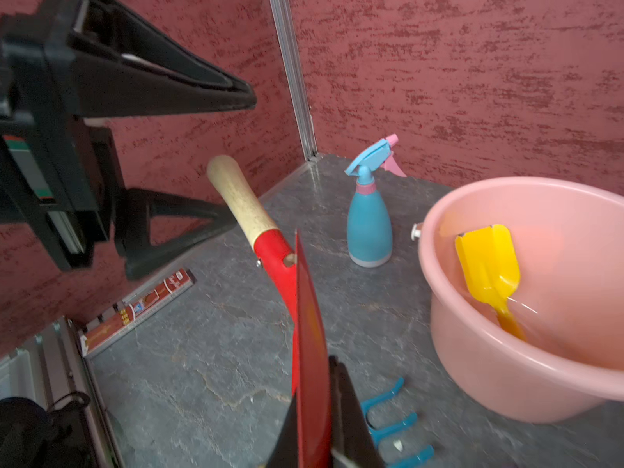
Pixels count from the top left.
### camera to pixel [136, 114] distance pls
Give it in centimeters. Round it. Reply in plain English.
10 centimeters or so.

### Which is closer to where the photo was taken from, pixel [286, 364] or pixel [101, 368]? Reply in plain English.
That's pixel [286, 364].

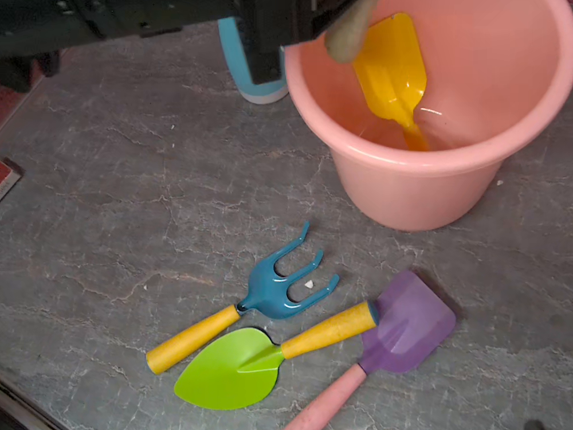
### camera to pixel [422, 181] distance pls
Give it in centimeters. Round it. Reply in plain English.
29 centimeters or so.

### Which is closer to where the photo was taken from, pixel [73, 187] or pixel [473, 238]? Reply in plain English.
That's pixel [473, 238].

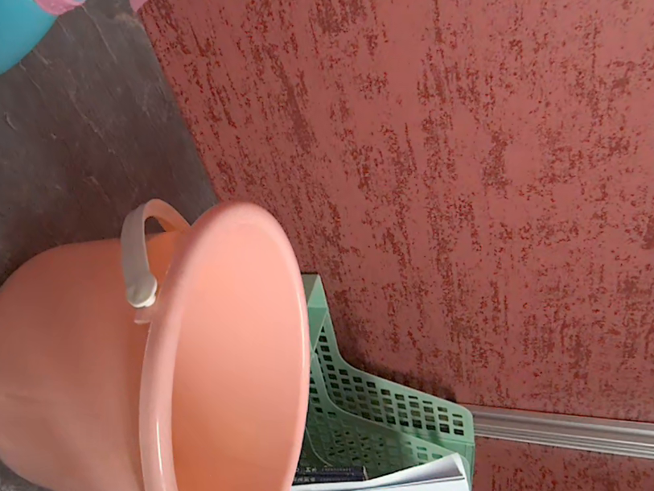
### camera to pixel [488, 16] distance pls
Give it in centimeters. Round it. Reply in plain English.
50 centimeters or so.

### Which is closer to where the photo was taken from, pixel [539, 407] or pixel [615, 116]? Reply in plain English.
That's pixel [615, 116].

